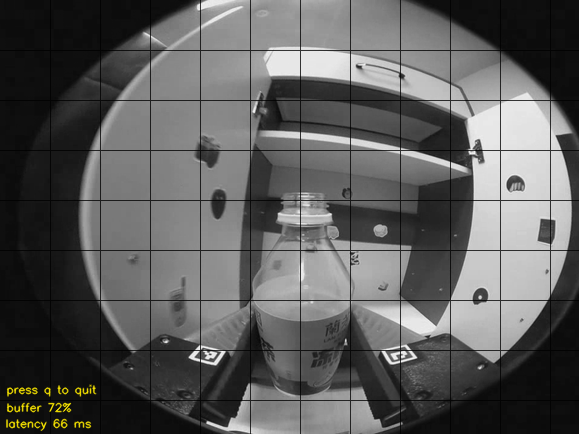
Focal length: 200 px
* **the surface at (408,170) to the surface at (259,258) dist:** 496mm
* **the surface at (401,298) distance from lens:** 515mm
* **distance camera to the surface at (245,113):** 242mm
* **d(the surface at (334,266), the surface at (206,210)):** 153mm
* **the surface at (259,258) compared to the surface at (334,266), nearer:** the surface at (334,266)
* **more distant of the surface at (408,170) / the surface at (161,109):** the surface at (408,170)
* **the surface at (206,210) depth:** 196mm
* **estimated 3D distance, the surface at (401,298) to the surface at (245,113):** 711mm
